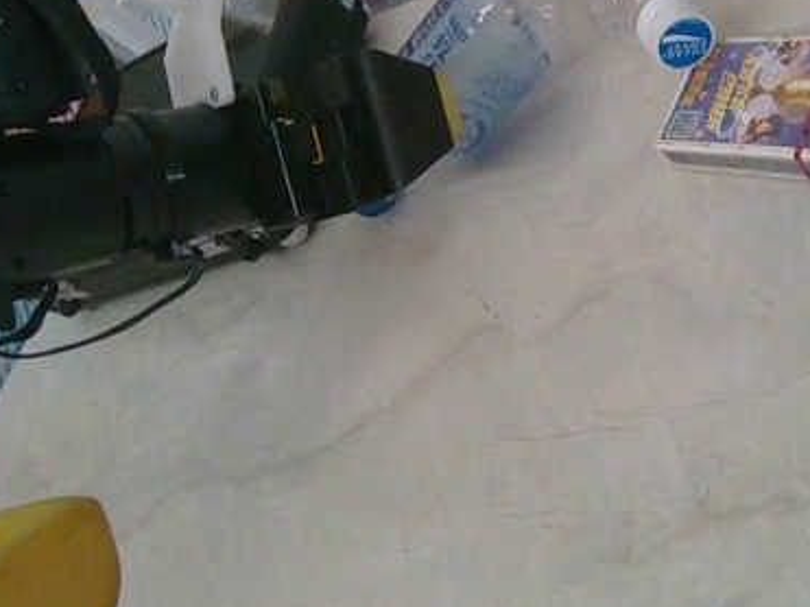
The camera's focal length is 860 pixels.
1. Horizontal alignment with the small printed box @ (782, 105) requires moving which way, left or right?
right
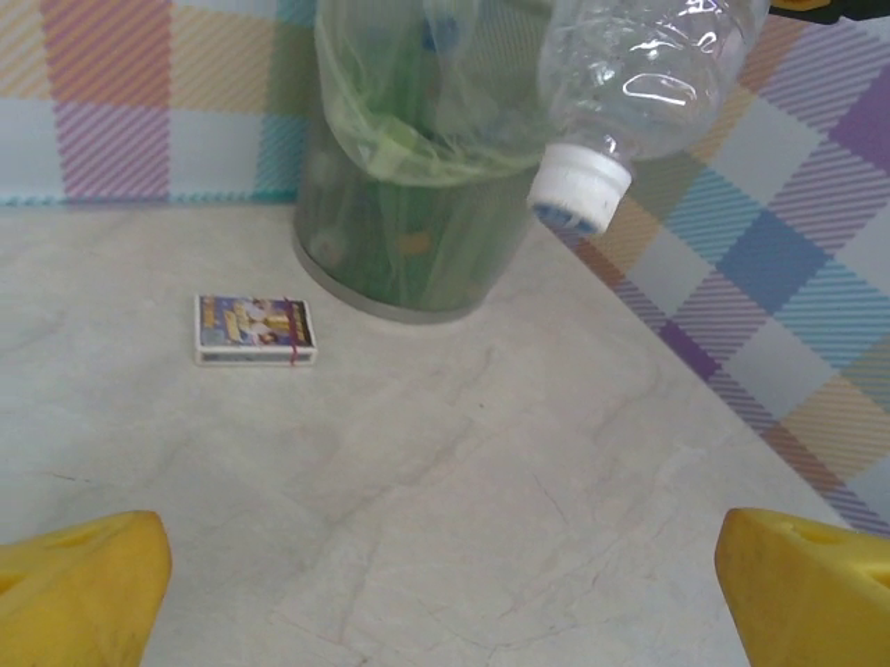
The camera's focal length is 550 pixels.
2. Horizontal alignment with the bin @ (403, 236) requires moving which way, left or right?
left
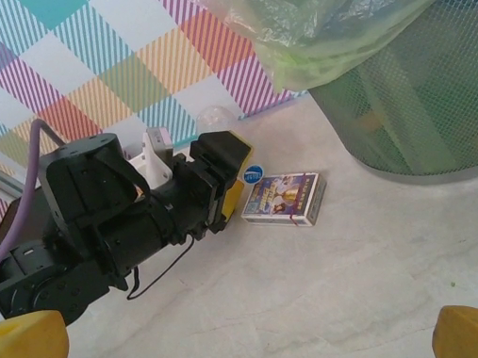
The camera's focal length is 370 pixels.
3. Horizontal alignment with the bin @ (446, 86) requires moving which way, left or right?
right
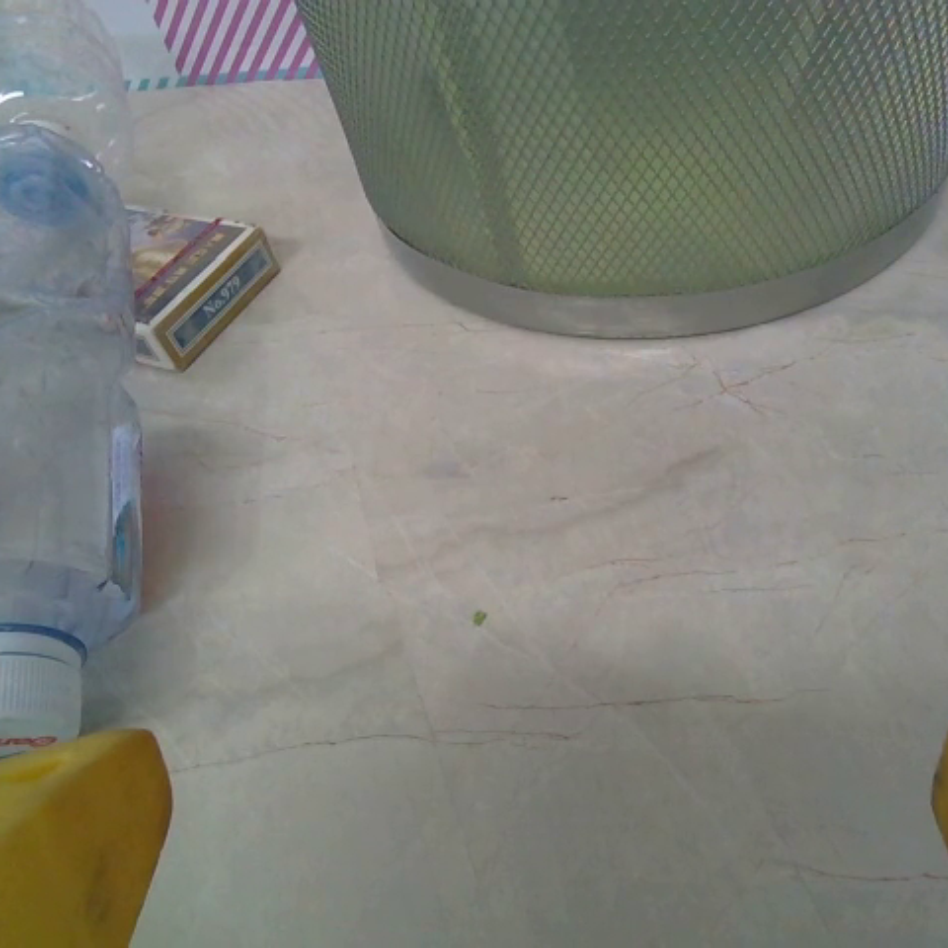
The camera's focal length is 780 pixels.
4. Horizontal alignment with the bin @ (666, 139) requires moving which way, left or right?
right
